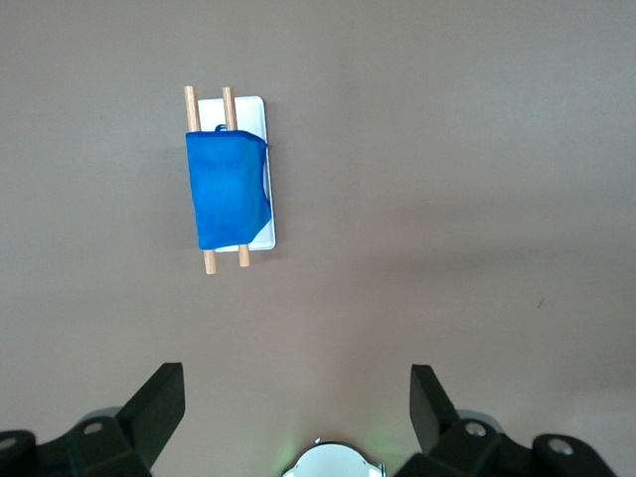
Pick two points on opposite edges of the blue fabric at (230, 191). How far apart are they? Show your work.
Actual span: about 14.8 cm
Edges: (224, 131), (236, 243)
Apparent span = sqrt((236 - 224)^2 + (243 - 131)^2) = 113 px
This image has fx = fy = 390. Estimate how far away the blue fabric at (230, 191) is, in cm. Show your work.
Depth = focal length * actual span / apparent span = 390 * 14.8 / 113 = 51.1 cm
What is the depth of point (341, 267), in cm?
65.3
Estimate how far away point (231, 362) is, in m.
0.690
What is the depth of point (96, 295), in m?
0.669
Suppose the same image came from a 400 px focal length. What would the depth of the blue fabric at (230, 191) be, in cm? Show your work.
Depth = focal length * actual span / apparent span = 400 * 14.8 / 113 = 52.4 cm
